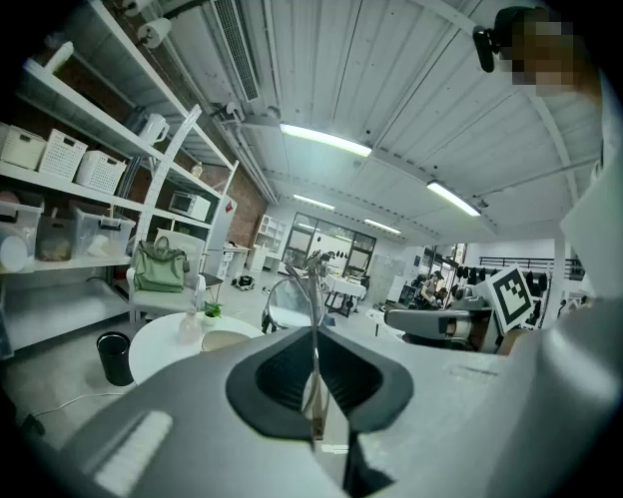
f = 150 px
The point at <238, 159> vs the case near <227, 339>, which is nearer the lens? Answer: The case near <227, 339>.
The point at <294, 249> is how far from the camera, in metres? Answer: 4.579 m.
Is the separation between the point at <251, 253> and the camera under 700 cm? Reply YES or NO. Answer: YES.
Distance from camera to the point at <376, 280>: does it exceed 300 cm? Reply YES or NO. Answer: YES.
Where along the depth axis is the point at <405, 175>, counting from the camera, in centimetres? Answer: 192.7 cm.
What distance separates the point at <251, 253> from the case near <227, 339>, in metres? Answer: 4.348 m.
